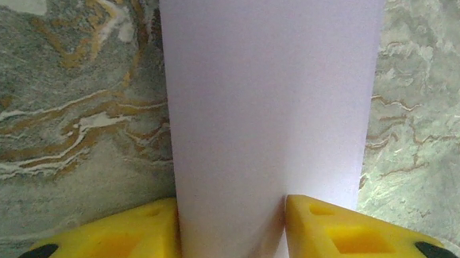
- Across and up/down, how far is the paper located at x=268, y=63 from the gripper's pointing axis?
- Right by 0.4 inches; up by 1.7 inches.
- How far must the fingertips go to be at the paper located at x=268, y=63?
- 1.8 inches.
